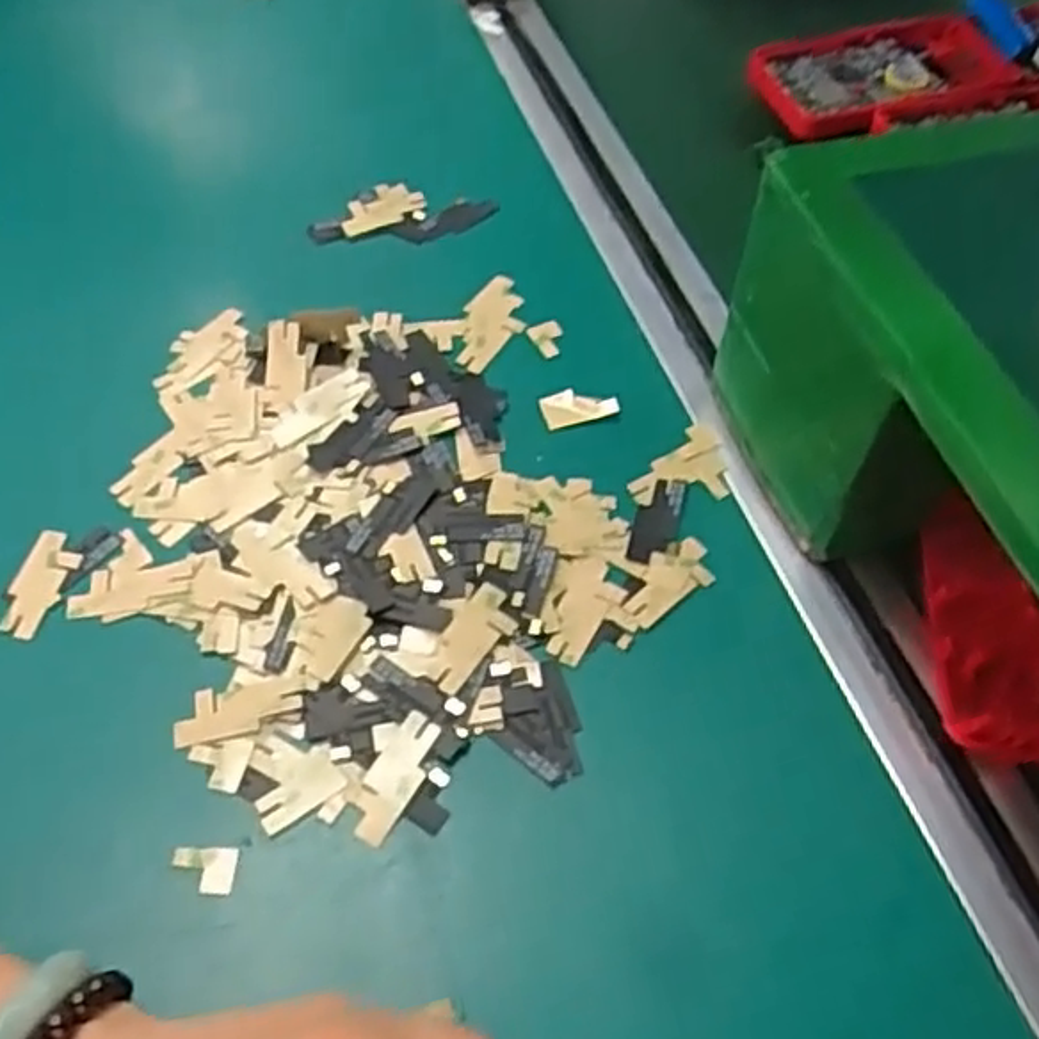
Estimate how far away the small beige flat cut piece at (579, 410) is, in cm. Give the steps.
Edges: (541, 414), (616, 397)
Physical span ≈ 3.0 cm
Span in the image = √((616 - 541)² + (414 - 397)²) = 77 px
Focal length ≈ 1070 px
Depth = focal length × physical span / span in the image = 1070 × 3.0 / 77 = 41.7 cm
